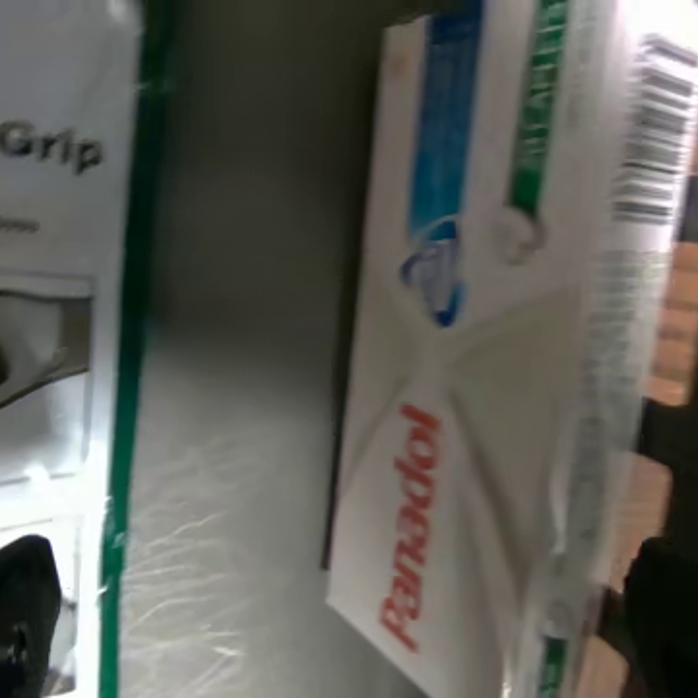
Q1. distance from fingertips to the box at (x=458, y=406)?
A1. That's about 3.6 centimeters.

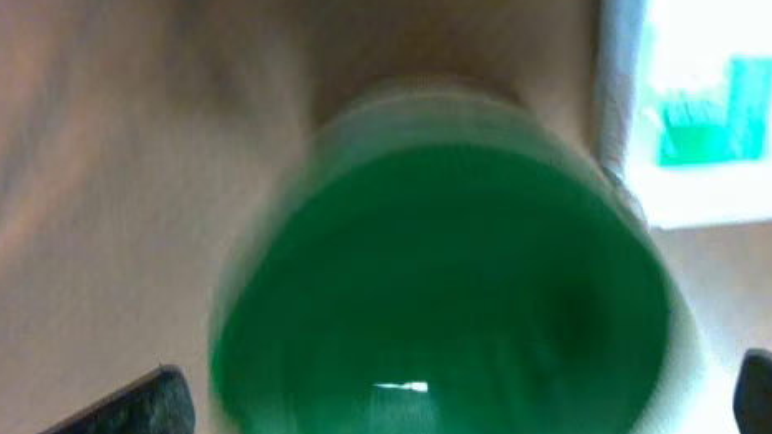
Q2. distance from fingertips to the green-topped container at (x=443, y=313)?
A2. That's about 2.8 centimeters.

